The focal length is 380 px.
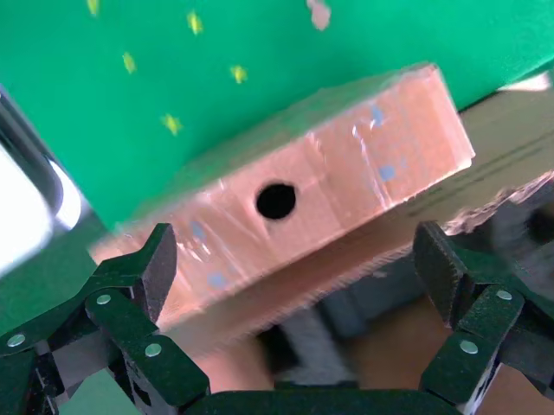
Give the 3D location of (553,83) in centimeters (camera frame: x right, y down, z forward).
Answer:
(29.7, -13.3, 40.7)

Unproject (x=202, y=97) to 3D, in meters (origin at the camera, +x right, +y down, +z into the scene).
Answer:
(-0.082, -0.122, 0.417)

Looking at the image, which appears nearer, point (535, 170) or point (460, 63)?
point (535, 170)

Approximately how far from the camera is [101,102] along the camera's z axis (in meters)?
0.421

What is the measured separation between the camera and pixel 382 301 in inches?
19.10

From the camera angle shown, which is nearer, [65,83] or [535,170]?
[535,170]

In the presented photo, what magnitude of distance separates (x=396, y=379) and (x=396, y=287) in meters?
0.138

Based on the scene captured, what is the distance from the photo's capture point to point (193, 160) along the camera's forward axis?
43.8 cm

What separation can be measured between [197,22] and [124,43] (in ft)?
0.272

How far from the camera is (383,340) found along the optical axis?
1.641ft

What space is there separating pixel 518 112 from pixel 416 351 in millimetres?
321

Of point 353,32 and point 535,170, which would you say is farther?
point 353,32

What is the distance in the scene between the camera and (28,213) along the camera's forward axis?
0.473 meters

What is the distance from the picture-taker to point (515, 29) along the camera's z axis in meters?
0.390

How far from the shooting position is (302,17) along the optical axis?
390 mm

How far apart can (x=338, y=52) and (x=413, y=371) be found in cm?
41.6

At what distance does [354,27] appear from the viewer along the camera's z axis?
0.392 meters

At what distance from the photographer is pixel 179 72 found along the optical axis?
0.409 metres

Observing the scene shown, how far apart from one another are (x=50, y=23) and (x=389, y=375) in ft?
1.935

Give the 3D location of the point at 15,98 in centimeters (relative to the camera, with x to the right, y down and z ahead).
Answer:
(-29.8, -12.3, 42.2)

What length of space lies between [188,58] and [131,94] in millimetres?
76
